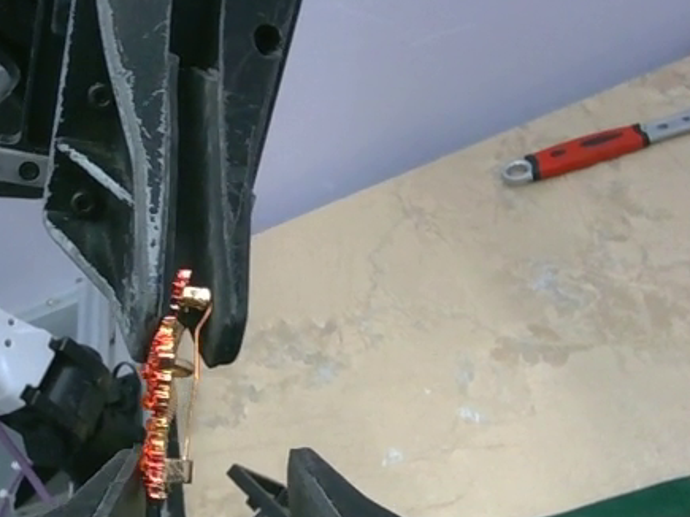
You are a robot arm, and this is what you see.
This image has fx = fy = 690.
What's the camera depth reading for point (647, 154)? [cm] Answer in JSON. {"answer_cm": 72.0}
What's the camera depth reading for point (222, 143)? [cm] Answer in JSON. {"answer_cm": 15.3}
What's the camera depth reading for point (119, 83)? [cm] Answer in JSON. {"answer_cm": 15.0}
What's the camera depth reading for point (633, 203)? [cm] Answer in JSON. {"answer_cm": 68.0}
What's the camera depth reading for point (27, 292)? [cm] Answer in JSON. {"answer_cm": 82.0}
